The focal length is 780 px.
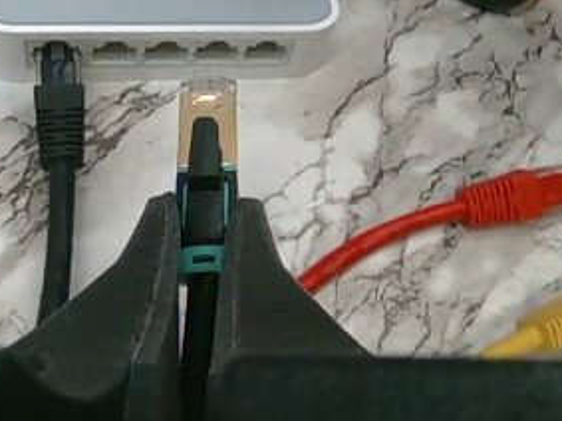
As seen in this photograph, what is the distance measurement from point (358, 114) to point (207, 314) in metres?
0.124

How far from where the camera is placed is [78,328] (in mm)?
87

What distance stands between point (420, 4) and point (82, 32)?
120 millimetres

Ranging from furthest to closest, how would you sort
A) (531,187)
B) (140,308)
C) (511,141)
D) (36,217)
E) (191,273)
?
(511,141)
(531,187)
(36,217)
(191,273)
(140,308)

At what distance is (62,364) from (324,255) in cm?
13.9

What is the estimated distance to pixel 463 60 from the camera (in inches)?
10.02

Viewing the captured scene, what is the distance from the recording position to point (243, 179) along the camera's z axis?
216 millimetres

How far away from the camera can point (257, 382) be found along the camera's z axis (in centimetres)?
3.4

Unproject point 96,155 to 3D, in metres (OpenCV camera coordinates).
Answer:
(-0.050, -0.015, 0.211)

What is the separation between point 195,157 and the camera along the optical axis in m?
0.149

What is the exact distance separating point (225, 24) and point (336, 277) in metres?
0.075

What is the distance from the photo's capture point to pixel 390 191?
224 mm

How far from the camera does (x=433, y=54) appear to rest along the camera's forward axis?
9.96 inches

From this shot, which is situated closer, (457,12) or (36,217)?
(36,217)

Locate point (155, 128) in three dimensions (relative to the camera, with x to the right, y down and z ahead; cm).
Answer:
(-3.5, -2.3, 21.9)

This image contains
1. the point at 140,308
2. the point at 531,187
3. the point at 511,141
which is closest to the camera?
the point at 140,308

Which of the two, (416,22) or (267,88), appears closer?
(267,88)

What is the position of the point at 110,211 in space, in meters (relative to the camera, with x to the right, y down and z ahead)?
(-0.045, 0.000, 0.204)

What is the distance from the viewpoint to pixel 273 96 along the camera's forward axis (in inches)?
9.13

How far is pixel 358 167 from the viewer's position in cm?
22.6

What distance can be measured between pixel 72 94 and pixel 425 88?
110 mm

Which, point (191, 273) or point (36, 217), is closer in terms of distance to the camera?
point (191, 273)

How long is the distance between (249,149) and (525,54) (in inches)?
4.16
